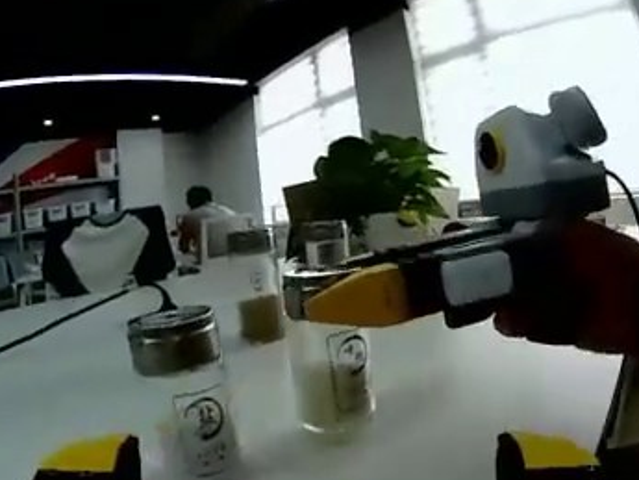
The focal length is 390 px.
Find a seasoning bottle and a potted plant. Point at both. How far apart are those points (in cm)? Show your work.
Seasoning bottle: pixel (328, 354), depth ≈ 19.7 cm
Potted plant: pixel (376, 182), depth ≈ 101.7 cm
Difference across the image ≈ 30.9 cm
Depth difference = 101.7 − 19.7 = 82.0 cm
Straight-line distance = √(difference across the image² + depth difference²) = √(30.9² + 82.0²) = 87.6 cm
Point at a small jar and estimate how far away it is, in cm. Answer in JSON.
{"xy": [175, 349], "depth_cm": 15.7}
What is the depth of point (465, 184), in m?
2.529
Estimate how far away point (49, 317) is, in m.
0.678
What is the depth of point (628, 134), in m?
1.579
